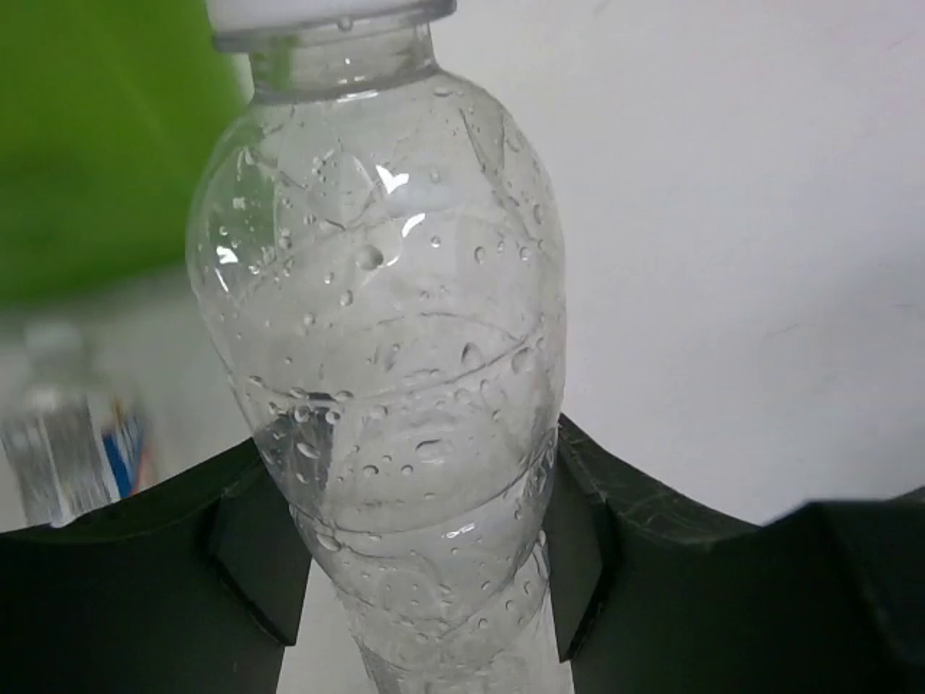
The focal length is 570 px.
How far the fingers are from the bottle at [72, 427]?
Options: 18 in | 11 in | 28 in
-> 11 in
